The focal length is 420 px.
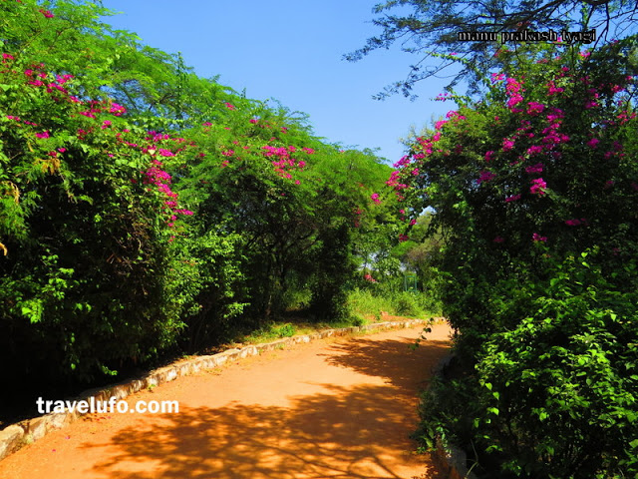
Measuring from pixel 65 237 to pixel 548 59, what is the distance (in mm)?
8176

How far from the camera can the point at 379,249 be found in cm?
1730

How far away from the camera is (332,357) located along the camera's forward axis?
31.9ft

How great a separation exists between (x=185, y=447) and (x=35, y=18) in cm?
720

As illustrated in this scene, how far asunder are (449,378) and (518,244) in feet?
8.88

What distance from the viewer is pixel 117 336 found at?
207 inches

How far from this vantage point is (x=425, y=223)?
22594mm

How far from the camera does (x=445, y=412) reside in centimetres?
462

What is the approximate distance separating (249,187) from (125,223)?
518 centimetres

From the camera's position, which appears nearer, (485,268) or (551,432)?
(551,432)

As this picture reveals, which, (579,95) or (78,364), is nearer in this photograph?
(78,364)

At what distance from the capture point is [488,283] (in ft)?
16.2

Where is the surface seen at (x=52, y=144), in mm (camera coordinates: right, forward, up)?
(-2584, 4027, 923)

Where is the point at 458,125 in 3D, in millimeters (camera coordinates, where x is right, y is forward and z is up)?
(2756, 8234, 2262)

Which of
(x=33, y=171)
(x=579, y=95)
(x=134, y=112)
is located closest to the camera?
(x=33, y=171)

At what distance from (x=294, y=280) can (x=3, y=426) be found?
10457 mm

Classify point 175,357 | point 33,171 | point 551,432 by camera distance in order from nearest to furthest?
point 551,432, point 33,171, point 175,357

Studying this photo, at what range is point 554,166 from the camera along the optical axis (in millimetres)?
6516

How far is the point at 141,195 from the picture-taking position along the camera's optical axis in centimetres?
513

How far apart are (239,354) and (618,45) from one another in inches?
318

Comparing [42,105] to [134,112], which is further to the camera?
[134,112]

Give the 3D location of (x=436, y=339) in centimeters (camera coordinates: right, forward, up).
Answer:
(387, 1372, -331)

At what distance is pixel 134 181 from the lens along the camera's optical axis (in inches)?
199
